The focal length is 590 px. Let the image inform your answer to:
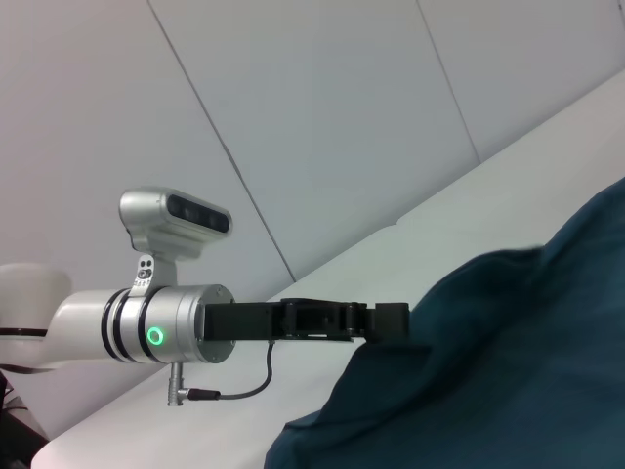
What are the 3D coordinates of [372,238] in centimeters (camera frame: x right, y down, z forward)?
(8.3, 0.2, 89.6)

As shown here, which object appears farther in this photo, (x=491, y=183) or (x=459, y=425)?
(x=491, y=183)

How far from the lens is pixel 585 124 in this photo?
0.917 metres

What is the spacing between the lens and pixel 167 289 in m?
0.439

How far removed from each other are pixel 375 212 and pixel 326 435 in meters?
0.532

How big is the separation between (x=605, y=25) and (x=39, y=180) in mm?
964

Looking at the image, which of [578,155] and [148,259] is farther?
[578,155]

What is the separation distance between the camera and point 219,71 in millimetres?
834

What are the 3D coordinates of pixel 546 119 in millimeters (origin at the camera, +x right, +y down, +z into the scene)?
(402, -208, 1051)

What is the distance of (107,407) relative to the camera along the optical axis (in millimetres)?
784

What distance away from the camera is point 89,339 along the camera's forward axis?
432 mm

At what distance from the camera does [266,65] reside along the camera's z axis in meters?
0.858

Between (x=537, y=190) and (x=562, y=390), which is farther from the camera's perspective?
(x=537, y=190)

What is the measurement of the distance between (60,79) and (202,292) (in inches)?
18.97

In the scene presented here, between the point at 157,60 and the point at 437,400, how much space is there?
1.936 ft

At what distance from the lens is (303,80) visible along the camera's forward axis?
0.880 m

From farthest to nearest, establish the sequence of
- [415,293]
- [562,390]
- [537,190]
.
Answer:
1. [537,190]
2. [415,293]
3. [562,390]

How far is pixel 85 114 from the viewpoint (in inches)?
30.51

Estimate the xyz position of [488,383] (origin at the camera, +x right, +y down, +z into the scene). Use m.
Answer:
(0.125, 0.107, 0.437)

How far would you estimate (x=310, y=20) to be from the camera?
0.873m

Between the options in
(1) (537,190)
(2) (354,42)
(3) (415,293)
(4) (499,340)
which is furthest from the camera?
(2) (354,42)

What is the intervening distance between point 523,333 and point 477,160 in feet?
1.925

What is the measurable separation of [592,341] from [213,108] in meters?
0.592
